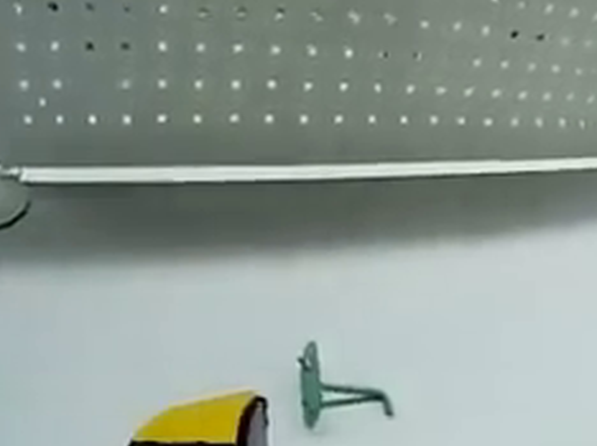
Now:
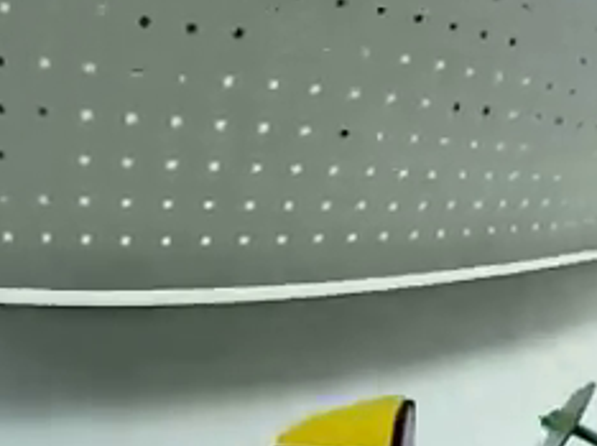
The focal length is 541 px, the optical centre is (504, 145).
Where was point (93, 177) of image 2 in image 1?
[170, 62]
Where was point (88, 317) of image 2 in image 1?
[161, 195]
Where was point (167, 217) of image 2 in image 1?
[234, 97]
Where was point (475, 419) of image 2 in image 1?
[511, 283]
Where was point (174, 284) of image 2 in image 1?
[241, 165]
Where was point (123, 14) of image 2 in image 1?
out of view
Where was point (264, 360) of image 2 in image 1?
[317, 227]
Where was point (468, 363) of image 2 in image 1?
[510, 237]
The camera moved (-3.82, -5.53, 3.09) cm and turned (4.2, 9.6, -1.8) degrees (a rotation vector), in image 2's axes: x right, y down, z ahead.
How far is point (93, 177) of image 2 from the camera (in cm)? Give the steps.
Match in image 1: (170, 62)
Lens distortion: too large to triangulate
Depth ≈ 22.9 cm
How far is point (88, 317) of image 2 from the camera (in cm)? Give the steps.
Match in image 1: (161, 195)
Lens distortion: too large to triangulate
Depth ≈ 24.3 cm
